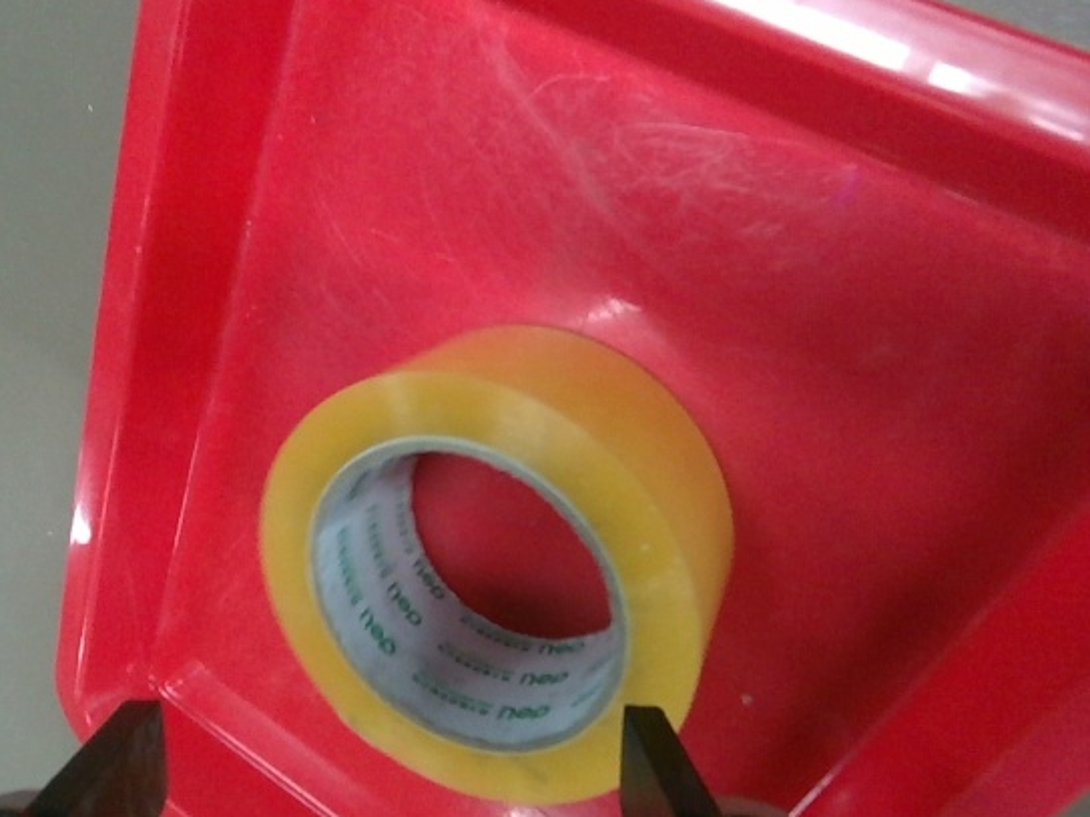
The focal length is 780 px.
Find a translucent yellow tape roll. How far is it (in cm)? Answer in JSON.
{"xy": [498, 559], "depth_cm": 22.8}
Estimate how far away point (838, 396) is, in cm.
17.3
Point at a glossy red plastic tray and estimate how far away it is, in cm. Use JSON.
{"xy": [207, 257], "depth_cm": 22.7}
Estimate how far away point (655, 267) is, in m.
0.18
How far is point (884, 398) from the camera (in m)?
0.17
